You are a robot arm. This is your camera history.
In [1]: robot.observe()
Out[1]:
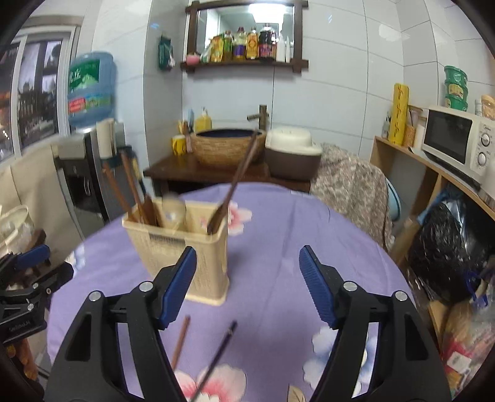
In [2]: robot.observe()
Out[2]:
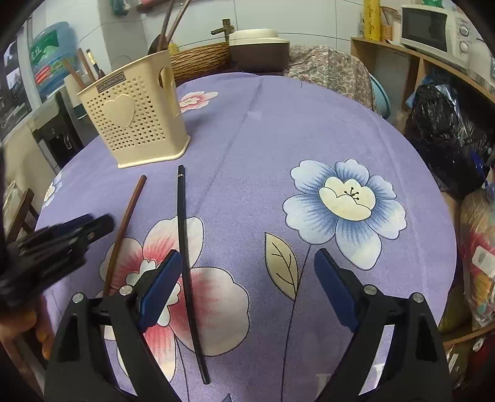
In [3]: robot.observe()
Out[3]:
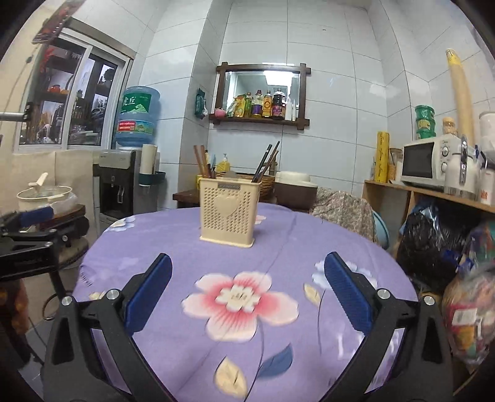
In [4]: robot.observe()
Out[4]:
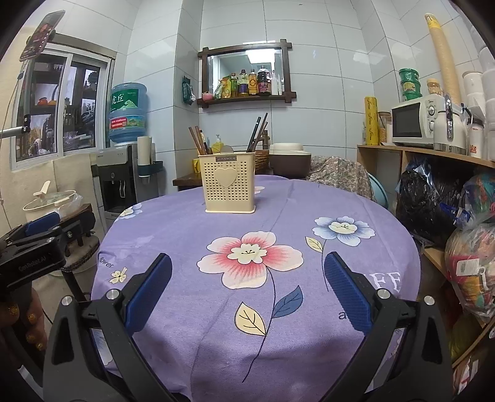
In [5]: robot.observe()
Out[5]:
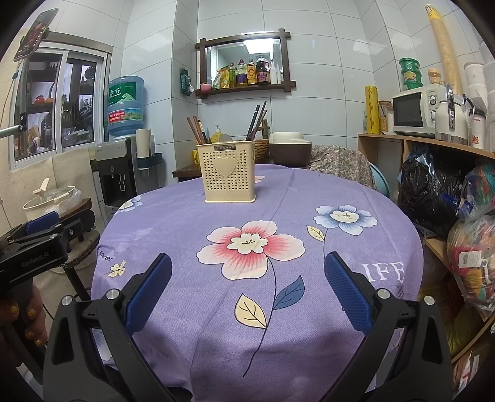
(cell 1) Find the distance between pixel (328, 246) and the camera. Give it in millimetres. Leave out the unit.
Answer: 406
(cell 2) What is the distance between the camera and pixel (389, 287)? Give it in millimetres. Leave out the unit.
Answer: 116
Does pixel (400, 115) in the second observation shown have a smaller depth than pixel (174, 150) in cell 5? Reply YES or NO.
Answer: YES
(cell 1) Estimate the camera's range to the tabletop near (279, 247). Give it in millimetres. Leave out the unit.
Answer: 405
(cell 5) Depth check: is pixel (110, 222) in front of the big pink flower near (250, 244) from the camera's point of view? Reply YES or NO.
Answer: NO
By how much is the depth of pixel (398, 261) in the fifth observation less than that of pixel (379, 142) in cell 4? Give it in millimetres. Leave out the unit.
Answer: 856
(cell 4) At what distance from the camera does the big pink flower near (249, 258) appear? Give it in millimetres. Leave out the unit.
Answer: 296
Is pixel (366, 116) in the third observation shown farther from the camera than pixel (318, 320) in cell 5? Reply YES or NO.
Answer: YES
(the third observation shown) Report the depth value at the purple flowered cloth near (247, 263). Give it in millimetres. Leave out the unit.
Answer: 372
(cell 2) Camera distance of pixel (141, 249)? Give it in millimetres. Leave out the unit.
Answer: 167
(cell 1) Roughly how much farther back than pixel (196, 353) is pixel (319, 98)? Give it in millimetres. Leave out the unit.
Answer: 764
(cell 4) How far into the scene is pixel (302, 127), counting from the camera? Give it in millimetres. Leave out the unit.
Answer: 1343
